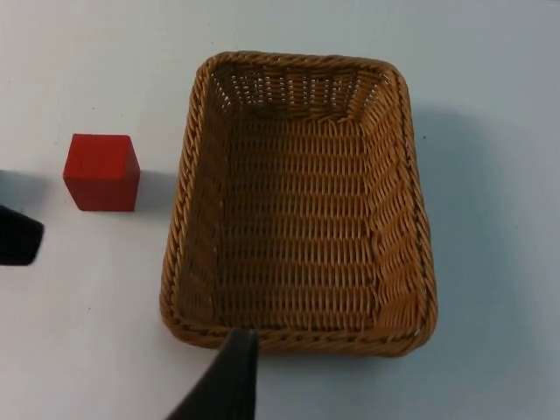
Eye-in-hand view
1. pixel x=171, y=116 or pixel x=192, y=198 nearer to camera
pixel x=192, y=198
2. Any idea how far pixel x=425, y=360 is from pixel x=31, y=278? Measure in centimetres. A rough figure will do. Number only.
33
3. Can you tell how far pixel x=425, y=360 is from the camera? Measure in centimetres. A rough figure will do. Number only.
43
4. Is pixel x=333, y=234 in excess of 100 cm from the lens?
No.
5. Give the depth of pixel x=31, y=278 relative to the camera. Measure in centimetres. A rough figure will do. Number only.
46
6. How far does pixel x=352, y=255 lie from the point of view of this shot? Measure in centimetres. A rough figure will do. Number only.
47
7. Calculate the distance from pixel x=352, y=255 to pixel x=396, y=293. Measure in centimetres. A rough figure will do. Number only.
6
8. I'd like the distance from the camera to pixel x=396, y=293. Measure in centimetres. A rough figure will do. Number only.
42
